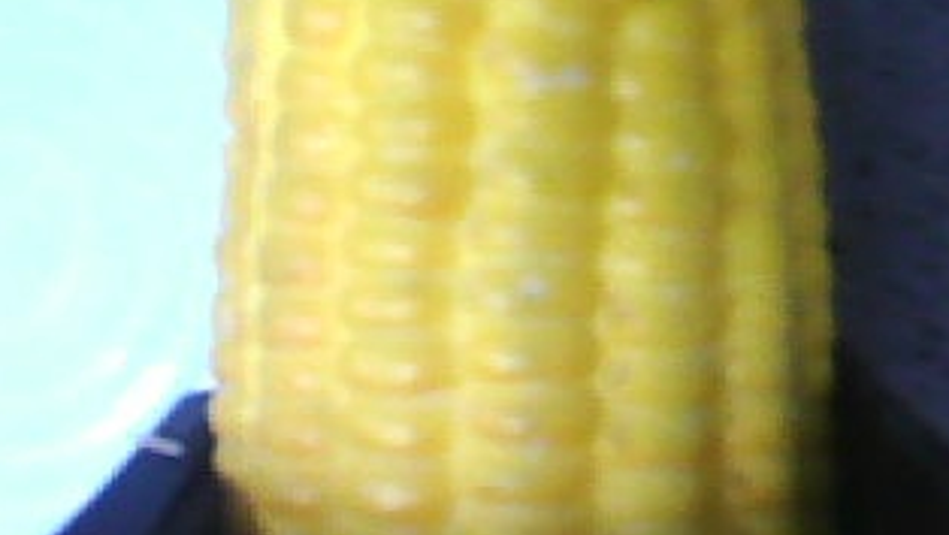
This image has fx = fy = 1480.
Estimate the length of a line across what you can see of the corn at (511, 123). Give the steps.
Physical size ≈ 4.2 cm
Edge pixels: (234, 123), (814, 123)
Apparent size = 814 - 234 = 580 px
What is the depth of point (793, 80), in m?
0.110
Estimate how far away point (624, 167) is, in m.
0.099
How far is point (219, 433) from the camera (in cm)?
10.2
